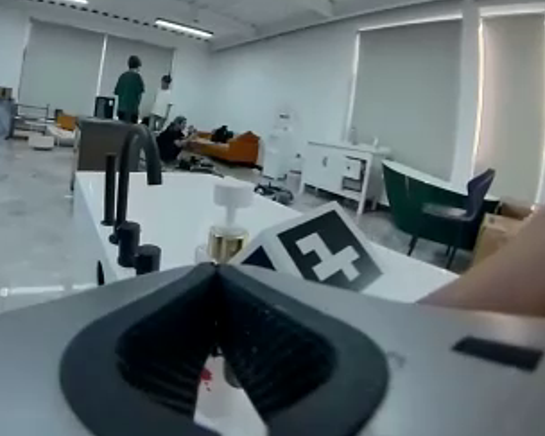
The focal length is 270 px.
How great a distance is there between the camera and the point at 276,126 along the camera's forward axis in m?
4.753

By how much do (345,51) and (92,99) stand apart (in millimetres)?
4792

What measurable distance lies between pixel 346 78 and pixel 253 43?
239.2 centimetres

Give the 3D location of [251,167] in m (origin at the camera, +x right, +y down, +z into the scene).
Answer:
(-0.399, -0.994, 5.425)

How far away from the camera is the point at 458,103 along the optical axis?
9.652 ft

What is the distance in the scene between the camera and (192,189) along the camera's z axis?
1257 mm

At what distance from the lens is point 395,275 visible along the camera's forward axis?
2.482ft

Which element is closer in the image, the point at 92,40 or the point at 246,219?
the point at 246,219

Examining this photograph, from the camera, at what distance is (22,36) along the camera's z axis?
2.813 m

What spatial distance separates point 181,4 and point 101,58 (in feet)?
6.382

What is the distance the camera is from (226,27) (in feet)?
13.988

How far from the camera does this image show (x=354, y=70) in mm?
3742

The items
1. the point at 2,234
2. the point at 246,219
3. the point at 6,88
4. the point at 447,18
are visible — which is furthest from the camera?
the point at 6,88

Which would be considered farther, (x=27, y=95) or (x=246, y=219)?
(x=27, y=95)

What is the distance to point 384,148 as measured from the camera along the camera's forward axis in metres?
3.610

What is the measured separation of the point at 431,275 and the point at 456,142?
10.130ft

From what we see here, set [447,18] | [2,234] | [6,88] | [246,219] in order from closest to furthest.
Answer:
1. [246,219]
2. [2,234]
3. [447,18]
4. [6,88]

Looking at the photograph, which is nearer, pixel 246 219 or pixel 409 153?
pixel 246 219

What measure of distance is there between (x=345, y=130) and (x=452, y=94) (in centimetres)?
159.0

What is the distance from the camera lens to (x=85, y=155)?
161.9 cm

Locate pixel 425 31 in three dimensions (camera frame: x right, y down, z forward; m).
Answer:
(2.210, -2.288, 2.948)

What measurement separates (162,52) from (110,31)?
1155 mm

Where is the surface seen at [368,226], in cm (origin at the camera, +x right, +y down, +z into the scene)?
(106.6, 12.5, 312.8)
